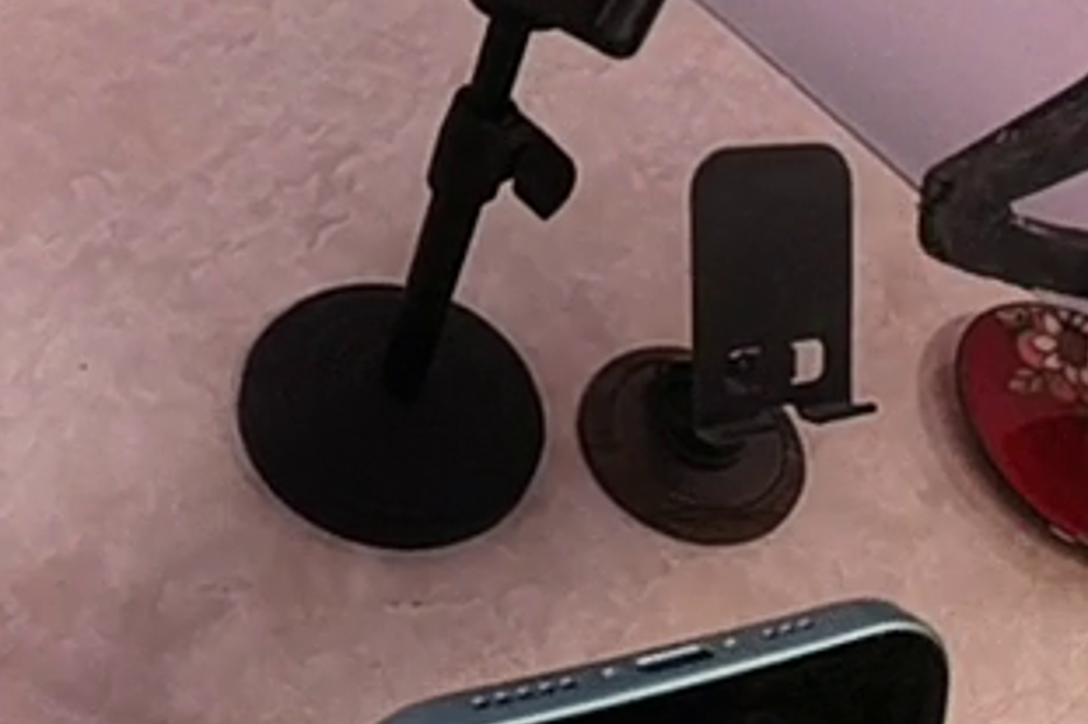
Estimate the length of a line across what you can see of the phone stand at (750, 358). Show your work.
Actual span ≈ 14.7 cm
Opposite edges: (665, 528), (845, 169)
Span in pixels = sqrt((845 - 665)^2 + (528 - 169)^2) = 402 px
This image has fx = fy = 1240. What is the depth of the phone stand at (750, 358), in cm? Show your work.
Distance = focal length * actual span / span in pixels = 1240 * 14.7 / 402 = 45.3 cm
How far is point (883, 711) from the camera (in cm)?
12.7
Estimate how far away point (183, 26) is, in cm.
57.0
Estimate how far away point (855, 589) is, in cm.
46.0
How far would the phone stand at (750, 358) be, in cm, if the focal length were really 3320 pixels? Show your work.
Distance = focal length * actual span / span in pixels = 3320 * 14.7 / 402 = 121.4 cm
